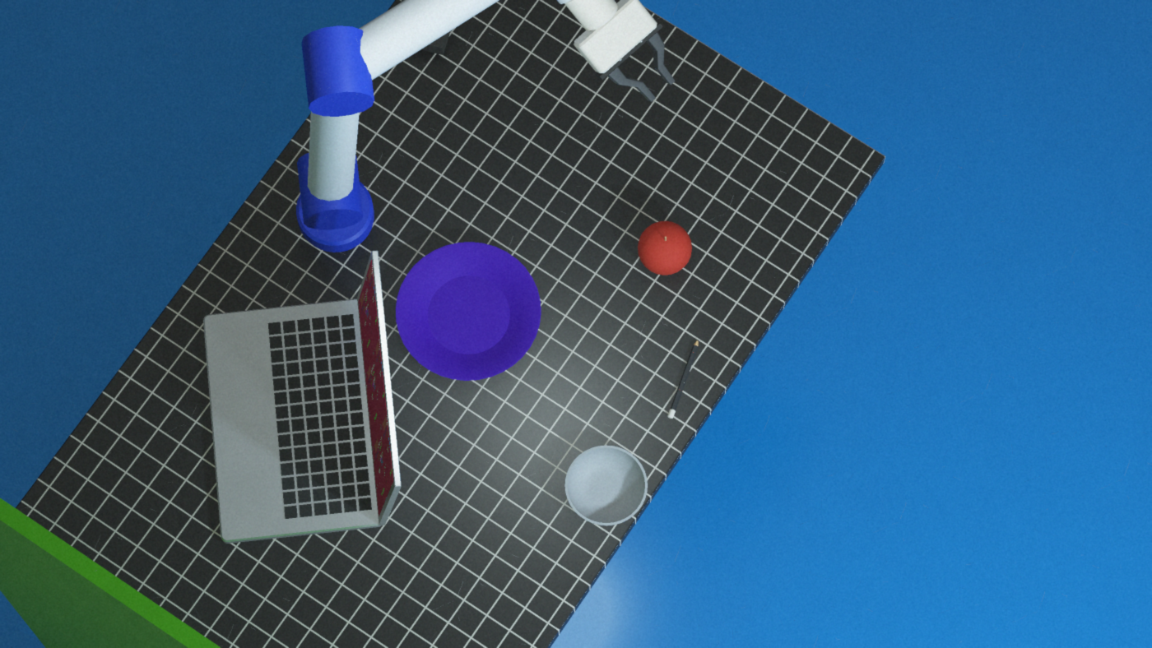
Query: Now find how far the surface at column 702, row 37 is from the pencil at pixel column 683, row 380. Tell me briefly.
Result: It comes to 1.02 meters.
Query: What's the camera's distance to the laptop at pixel column 303, row 417? Tell me briefly.
Result: Maybe 4.14 meters.
Query: Say the depth of the plate at pixel column 468, row 311. Tell me briefly.
Result: 4.19 meters from the camera.
Query: What is the true 3D distance from the plate at pixel column 468, row 311 to the laptop at pixel column 303, row 417? Tell me briefly.
Result: 0.26 meters or so.
Query: What distance separates the bowl at pixel column 606, row 485 from the camera? Tell me briefly.
Result: That's 4.12 meters.
Query: What's the depth to the pencil at pixel column 683, row 380? Tell me briefly.
Result: 4.16 meters, roughly.
